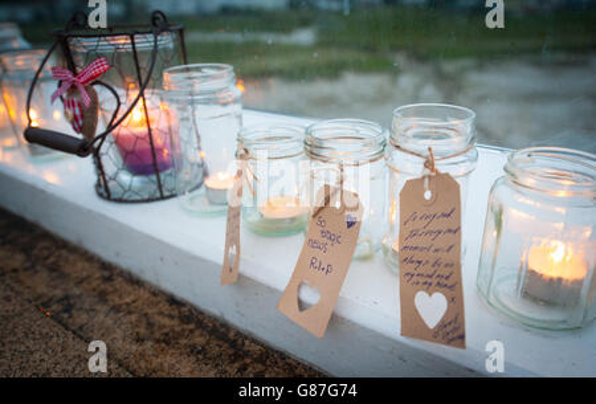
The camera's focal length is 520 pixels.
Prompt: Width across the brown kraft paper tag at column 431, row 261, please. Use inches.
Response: Close to 1.5 in.

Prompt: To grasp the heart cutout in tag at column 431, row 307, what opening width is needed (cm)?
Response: Best guess: 2.6 cm.

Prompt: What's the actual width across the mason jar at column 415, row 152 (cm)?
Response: Roughly 6.4 cm.

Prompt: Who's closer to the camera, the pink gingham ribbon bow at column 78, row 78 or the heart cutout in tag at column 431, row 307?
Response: The heart cutout in tag is closest.

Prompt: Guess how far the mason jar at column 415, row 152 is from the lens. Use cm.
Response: The mason jar at column 415, row 152 sits about 35.3 cm away.

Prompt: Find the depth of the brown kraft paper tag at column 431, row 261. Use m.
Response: The brown kraft paper tag at column 431, row 261 sits about 0.334 m away.

